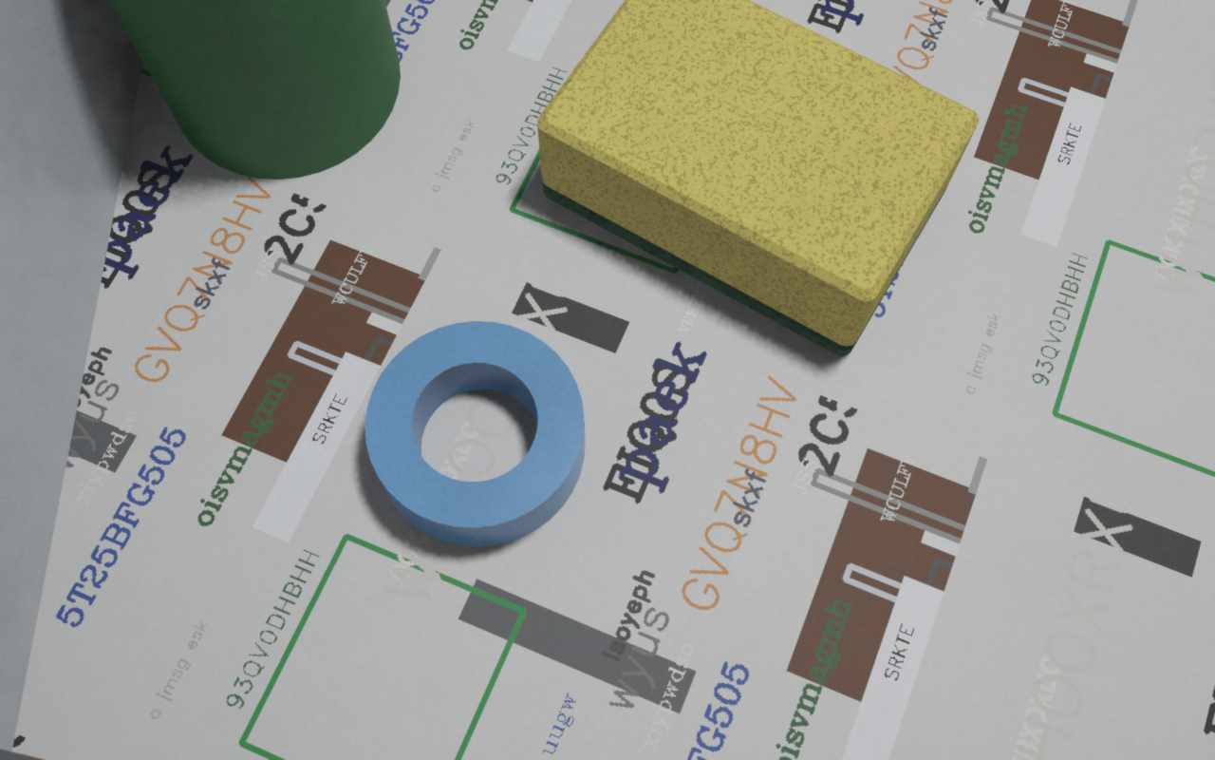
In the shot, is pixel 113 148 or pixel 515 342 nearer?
pixel 515 342

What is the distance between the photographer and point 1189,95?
0.388 metres

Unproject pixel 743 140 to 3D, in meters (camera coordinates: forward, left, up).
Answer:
(0.337, -0.035, 0.062)

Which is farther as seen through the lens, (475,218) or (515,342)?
(475,218)

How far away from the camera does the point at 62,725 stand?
1.051ft

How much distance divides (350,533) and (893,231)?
0.159 metres

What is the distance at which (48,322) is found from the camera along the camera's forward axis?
1.089ft

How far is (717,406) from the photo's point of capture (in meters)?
0.351

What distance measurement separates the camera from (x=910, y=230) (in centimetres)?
32.9

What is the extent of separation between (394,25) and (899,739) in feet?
0.823

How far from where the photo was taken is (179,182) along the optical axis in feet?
1.234

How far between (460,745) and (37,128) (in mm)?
185

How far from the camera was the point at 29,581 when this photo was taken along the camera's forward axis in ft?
1.067

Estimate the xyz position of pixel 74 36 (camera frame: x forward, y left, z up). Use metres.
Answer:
(0.343, 0.140, 0.090)

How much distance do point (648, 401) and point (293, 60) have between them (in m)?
0.127

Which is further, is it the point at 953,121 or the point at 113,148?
the point at 113,148

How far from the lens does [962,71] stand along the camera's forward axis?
391mm

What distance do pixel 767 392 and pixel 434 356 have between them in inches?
3.55

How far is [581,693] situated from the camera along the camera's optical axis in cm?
32.3

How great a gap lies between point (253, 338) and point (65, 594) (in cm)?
8.2

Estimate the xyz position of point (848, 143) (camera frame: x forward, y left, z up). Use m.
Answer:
(0.337, -0.062, 0.061)
